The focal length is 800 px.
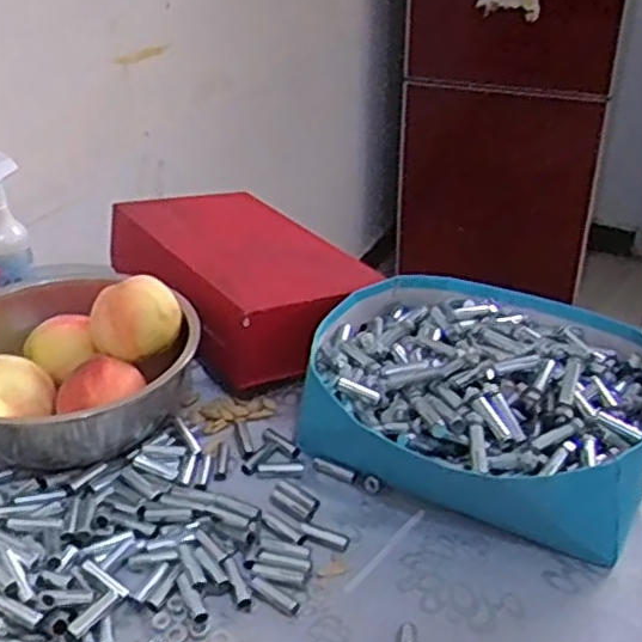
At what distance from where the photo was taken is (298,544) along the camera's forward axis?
0.614m

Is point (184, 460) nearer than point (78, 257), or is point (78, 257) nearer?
point (184, 460)

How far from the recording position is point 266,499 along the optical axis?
0.656 meters

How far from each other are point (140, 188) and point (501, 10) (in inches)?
40.99

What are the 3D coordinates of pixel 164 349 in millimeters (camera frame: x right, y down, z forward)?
(-141, 26, 719)

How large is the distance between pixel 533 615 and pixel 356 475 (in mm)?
186

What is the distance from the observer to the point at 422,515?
0.637 m

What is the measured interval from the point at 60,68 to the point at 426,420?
86.9 centimetres

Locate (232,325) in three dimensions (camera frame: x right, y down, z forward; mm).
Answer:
(-81, 4, 735)

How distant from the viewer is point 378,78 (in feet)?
7.108

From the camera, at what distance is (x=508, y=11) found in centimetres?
186.7

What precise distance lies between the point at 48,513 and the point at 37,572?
0.190 feet

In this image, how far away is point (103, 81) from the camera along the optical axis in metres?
1.284

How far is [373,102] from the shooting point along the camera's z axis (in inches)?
85.75

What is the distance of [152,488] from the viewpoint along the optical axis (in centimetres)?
66.2

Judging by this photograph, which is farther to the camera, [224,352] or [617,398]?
[224,352]

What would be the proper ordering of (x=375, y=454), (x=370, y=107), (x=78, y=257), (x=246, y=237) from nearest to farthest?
1. (x=375, y=454)
2. (x=246, y=237)
3. (x=78, y=257)
4. (x=370, y=107)

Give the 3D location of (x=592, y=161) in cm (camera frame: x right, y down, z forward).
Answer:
(74.8, -43.8, 220.3)

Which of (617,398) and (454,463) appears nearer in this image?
(454,463)

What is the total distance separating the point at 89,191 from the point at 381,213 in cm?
132.3

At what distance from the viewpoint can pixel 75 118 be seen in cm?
123.3

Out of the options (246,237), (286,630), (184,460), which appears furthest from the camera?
(246,237)

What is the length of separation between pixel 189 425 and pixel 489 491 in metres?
0.286
